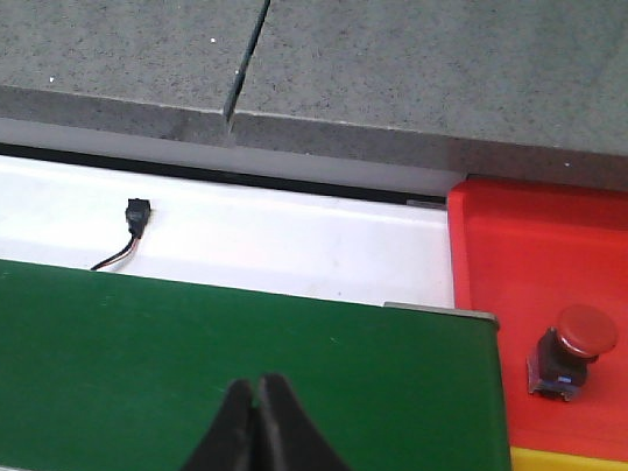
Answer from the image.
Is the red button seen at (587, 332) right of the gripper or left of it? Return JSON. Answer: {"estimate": "right"}
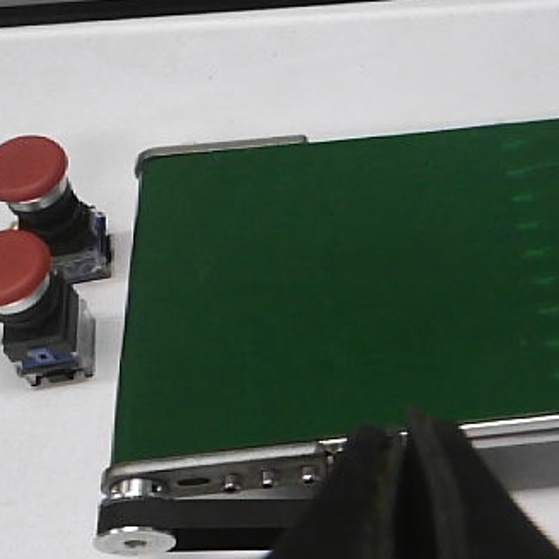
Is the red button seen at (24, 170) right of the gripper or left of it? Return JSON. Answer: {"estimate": "left"}
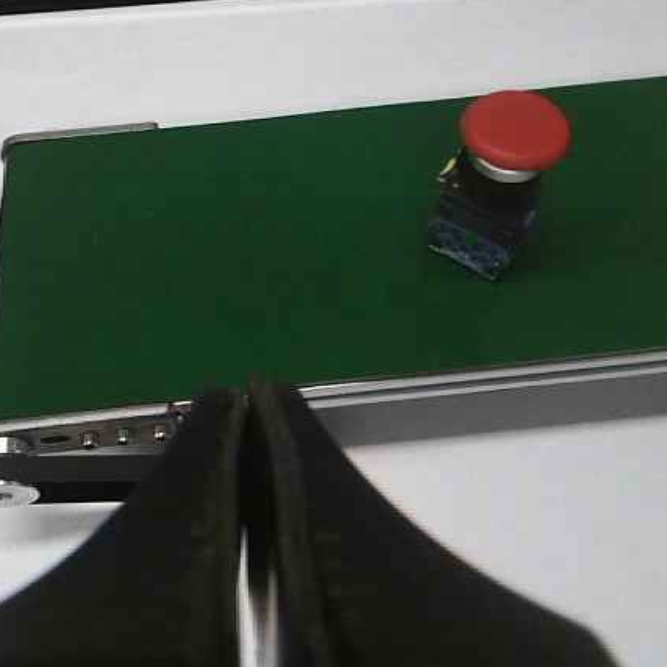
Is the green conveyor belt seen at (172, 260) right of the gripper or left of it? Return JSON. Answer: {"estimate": "left"}
